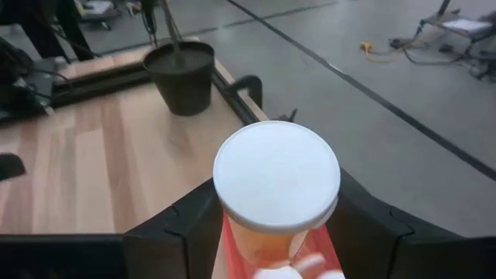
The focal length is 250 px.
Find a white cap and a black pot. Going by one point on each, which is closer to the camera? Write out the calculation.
White cap: pixel (277, 174), depth: about 8.7 cm
Black pot: pixel (183, 82), depth: about 39.4 cm
Compare the depths: 8.7 < 39.4
Closer to the camera: white cap
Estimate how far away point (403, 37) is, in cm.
256.0
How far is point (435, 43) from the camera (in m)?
2.45
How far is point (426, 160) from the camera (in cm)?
145.1
